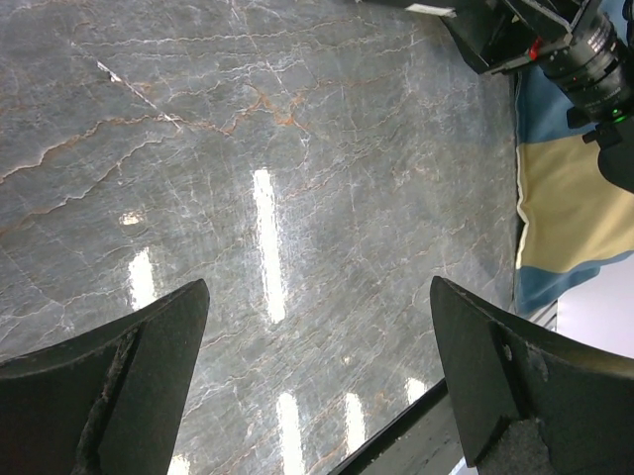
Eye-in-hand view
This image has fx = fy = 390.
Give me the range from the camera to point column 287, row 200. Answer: ~276 mm
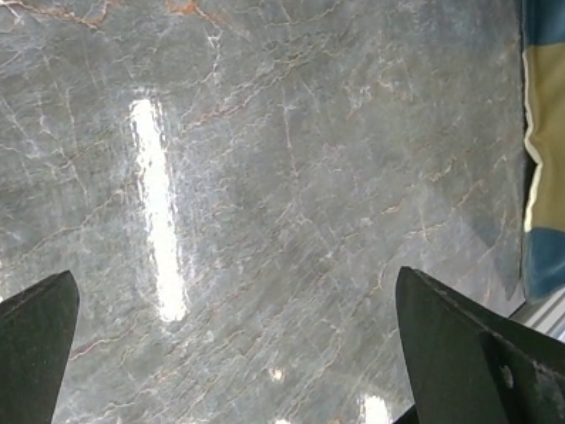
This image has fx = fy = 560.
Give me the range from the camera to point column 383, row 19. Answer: ~370 mm
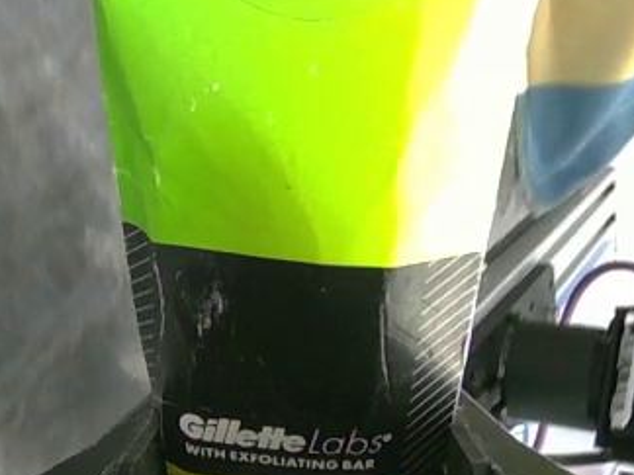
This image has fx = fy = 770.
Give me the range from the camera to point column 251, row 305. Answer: ~96 mm
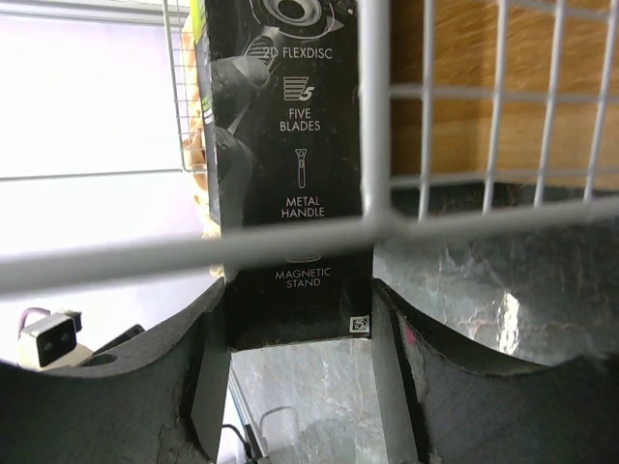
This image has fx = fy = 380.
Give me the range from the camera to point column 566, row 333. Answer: ~112 mm
